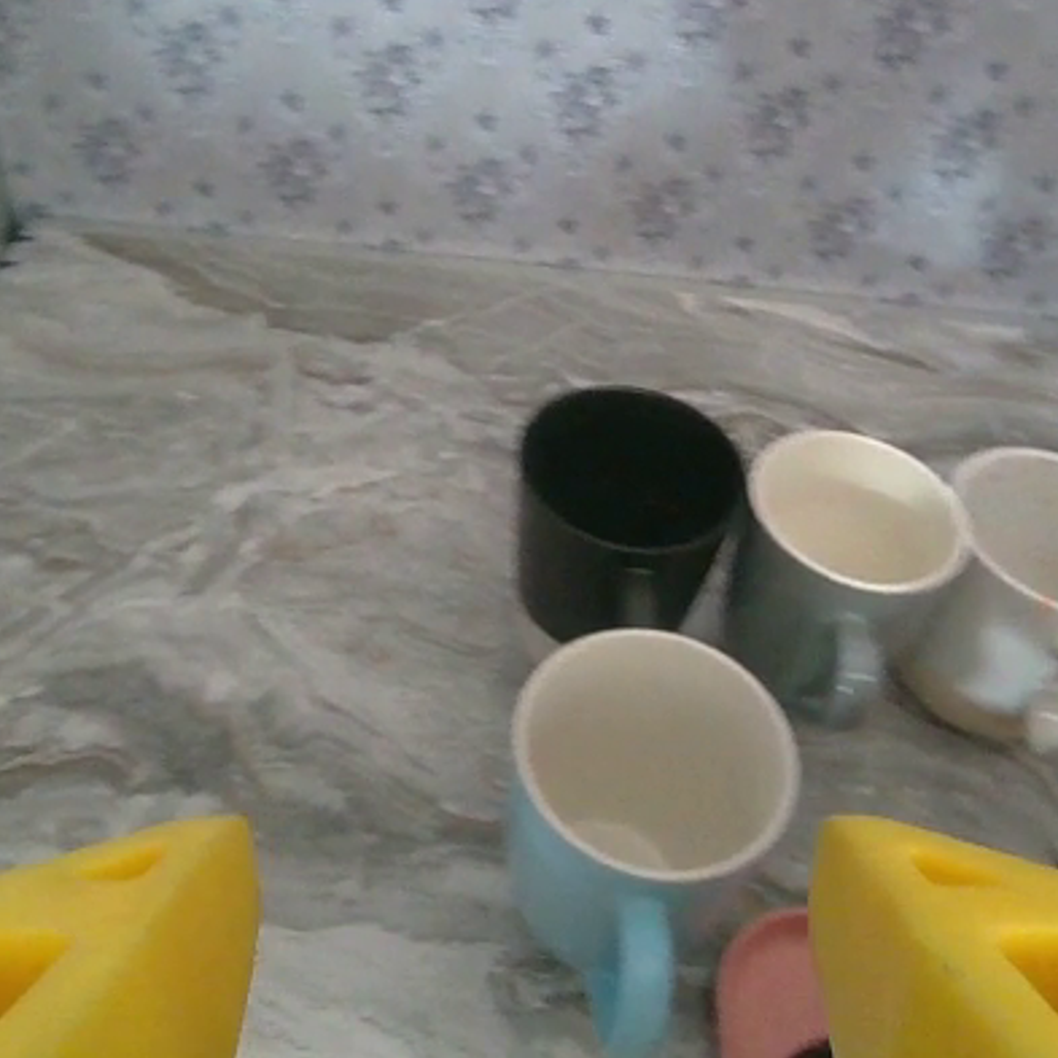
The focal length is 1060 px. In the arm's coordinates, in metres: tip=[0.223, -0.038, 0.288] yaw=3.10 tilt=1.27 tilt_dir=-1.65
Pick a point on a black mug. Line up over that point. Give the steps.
Black mug: at (628, 475)
Spot straight below the gripper: below the image
Gap right in the image ≈ 0.059 m
Gap up in the image ≈ 0.268 m
Image right, in the arm's axes = (cos(yaw), sin(yaw)) = (cos(3.10), sin(3.10)) = (-0.999, 0.042)
Image up, in the arm's axes = (-sin(yaw), cos(yaw)) = (-0.042, -0.999)
Move = gap right · image right + gap up · image up = 0.059 · (-0.999, 0.042) + 0.268 · (-0.042, -0.999) = (-0.070, -0.265) m
Goal = tip + move = (0.223, -0.038) + (-0.070, -0.265) = (0.153, -0.303) m
Length of the move = √((-0.070)² + (-0.265)²) = 0.274 m
Lined up before the move (within 0.02 m)? 0.274 ≥ 0.02, so no
